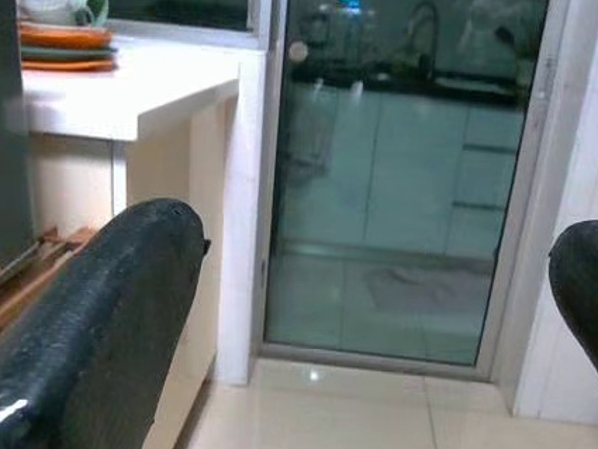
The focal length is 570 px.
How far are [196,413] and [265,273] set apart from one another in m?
0.34

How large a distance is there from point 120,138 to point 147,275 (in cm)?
73.6

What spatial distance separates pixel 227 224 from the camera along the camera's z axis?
1.25 metres

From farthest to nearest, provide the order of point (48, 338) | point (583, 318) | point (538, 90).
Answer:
point (538, 90)
point (583, 318)
point (48, 338)

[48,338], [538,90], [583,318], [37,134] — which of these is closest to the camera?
[48,338]

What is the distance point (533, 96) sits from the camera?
1035mm

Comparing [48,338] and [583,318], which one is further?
[583,318]

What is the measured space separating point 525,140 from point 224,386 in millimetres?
872

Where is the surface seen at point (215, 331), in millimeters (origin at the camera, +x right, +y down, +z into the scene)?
(-189, 241, 1327)

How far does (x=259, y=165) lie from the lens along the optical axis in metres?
1.20

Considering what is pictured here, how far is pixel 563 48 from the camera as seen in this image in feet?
3.18

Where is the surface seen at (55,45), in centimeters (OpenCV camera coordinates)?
(-41.1, -30.3, 95.5)

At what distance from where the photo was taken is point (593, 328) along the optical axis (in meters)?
0.09

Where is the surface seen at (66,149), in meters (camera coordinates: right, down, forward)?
(-0.306, -0.100, 0.757)

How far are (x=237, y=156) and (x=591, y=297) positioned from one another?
1.13 m

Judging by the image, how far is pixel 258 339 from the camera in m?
1.40

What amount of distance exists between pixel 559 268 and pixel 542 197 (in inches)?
41.14

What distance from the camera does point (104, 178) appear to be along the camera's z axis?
2.545 feet

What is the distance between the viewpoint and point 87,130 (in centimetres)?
71.2

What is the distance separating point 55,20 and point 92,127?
384 mm

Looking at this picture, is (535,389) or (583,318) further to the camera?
(535,389)

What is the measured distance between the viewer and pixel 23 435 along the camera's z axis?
0.06m
